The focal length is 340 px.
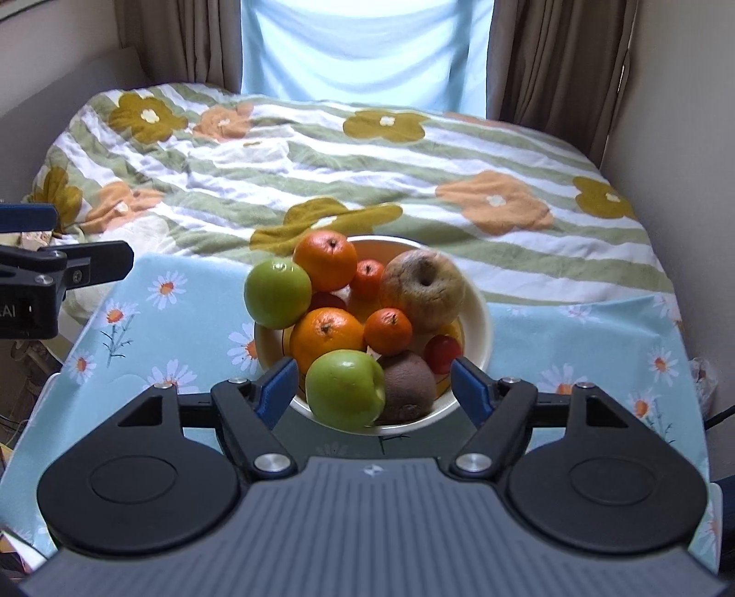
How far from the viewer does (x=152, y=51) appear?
3.481 feet

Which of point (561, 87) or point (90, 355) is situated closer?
point (90, 355)

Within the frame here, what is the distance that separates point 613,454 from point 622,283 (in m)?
0.699

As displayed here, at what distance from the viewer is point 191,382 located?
0.882 ft

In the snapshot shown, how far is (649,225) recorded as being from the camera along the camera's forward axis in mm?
840

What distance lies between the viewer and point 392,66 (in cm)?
126.4

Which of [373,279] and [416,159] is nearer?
[373,279]

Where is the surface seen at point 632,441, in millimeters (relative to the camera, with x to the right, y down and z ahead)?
(56, 34, 52)

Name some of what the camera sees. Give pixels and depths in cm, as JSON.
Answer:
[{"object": "brown kiwi", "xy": [408, 385], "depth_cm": 22.8}, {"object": "orange", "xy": [325, 261], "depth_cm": 28.5}, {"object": "small red fruit", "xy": [442, 351], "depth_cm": 26.8}, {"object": "bowl", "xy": [482, 316], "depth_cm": 28.6}, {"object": "wrinkled brown apple", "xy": [423, 288], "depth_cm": 27.0}, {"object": "flowered quilt", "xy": [413, 151], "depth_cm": 90.8}]

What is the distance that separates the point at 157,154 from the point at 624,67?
168.3 cm

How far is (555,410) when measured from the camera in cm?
8.0

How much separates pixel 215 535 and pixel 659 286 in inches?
32.84

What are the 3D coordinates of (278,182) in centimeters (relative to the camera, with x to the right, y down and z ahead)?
(-23.5, -25.5, 81.5)

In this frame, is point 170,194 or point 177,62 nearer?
point 170,194

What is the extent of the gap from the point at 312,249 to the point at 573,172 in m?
0.992

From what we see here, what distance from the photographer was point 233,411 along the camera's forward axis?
0.076 m

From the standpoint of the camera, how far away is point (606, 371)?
0.920 feet

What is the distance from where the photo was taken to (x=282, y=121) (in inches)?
39.48
